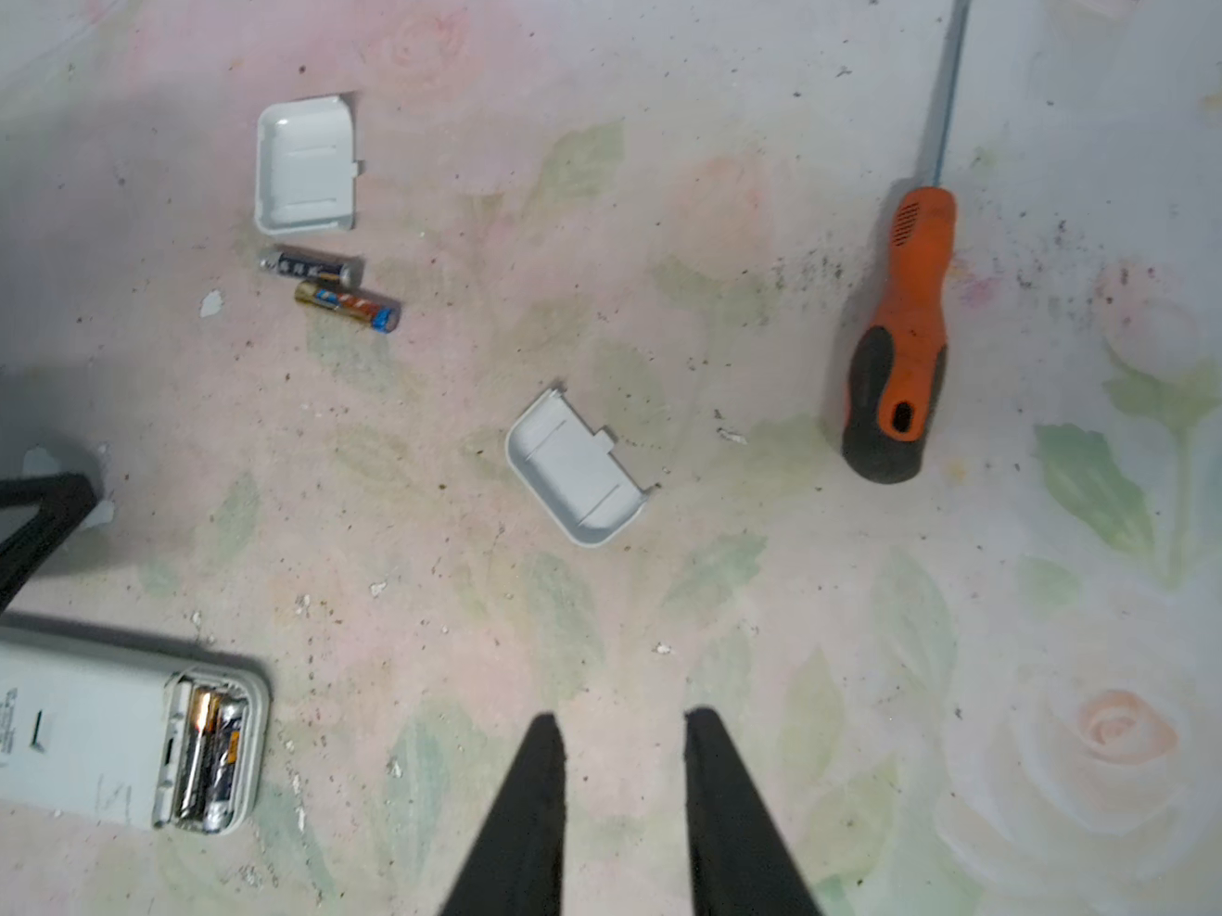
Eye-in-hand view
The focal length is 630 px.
Query: If the image is split into two equal columns numbered 0 and 1 from the left, which holds the remote control, column 0 or column 1?
A) column 0
B) column 1
Result: A
Query: Compared with the left side of the image, does the right side show less or more of the remote control?
A) less
B) more
Result: A
